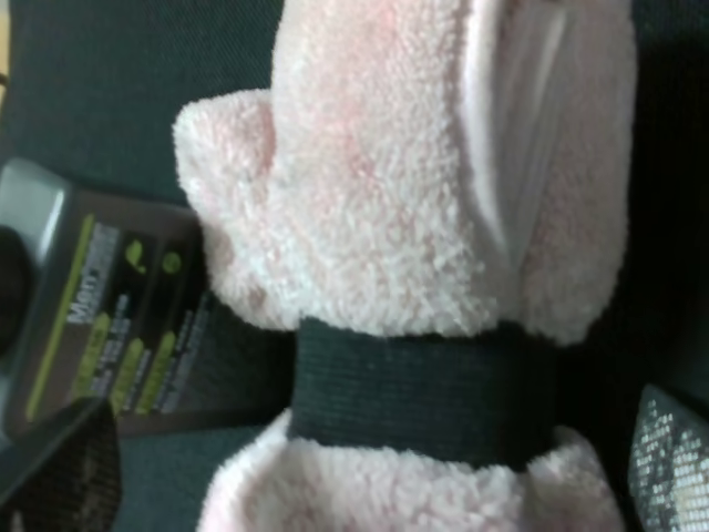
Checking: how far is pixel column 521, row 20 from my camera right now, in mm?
108 millimetres
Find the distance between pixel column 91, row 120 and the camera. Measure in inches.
12 inches
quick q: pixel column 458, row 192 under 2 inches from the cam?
no
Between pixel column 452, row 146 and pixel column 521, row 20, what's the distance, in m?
0.02 metres
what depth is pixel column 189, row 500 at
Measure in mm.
245 millimetres
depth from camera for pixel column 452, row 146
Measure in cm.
11 centimetres
